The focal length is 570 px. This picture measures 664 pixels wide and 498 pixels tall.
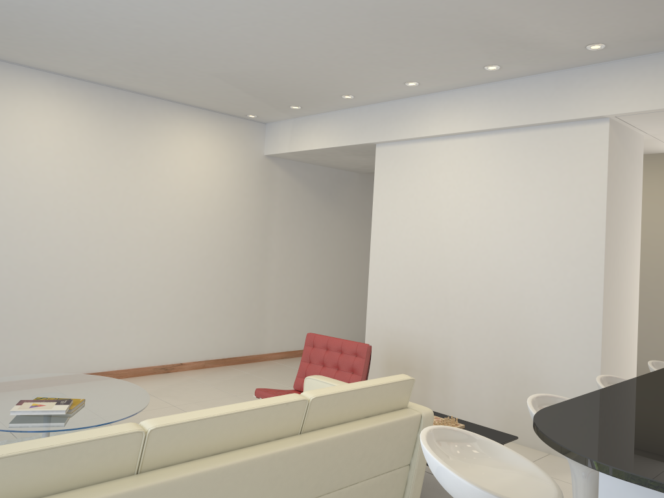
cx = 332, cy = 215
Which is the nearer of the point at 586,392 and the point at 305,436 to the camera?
the point at 305,436

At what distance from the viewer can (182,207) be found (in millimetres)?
6868

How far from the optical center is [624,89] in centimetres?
446

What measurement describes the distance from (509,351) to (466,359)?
45 cm

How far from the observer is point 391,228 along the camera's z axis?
20.1ft

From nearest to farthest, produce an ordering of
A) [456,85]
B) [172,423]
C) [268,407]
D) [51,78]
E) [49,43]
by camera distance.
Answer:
[172,423] < [268,407] < [49,43] < [456,85] < [51,78]

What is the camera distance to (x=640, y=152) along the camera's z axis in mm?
5112

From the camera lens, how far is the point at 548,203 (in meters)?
4.91

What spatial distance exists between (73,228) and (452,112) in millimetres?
4057

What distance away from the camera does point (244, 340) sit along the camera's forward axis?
7501mm

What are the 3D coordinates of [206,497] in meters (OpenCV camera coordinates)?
(-0.48, 1.08, 2.19)

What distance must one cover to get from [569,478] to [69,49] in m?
5.38

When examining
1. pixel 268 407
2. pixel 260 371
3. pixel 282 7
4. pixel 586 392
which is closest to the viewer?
pixel 268 407

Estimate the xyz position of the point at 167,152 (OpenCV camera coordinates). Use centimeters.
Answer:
(-193, -74, 673)

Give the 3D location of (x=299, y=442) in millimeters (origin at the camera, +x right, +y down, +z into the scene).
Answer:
(-143, 994, 2509)

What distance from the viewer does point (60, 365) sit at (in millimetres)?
5908

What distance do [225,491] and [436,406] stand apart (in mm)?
3682

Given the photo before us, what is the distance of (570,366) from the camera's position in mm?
4666

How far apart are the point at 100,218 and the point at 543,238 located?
449cm

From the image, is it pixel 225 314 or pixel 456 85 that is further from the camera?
pixel 225 314

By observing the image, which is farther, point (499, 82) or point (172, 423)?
point (499, 82)

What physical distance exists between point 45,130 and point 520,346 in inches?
197

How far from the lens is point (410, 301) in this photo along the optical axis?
587cm
